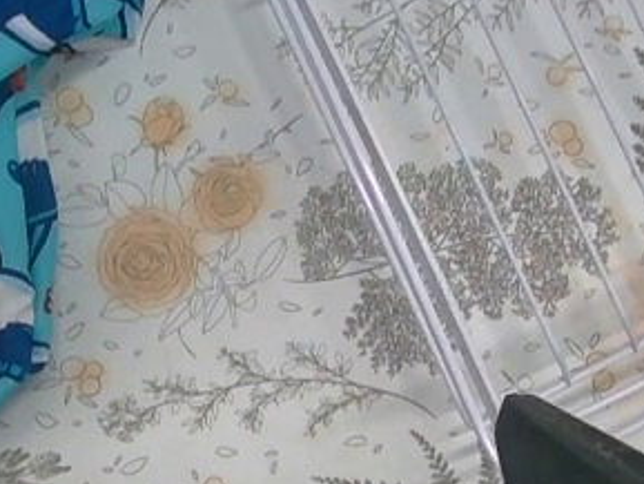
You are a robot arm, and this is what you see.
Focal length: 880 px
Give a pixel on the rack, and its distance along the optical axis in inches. x=625, y=97, 15.0 in
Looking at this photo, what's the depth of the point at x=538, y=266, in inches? 14.4 in
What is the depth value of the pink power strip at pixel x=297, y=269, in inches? can't see any pink power strip
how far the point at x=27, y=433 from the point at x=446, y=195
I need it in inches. 7.6 in
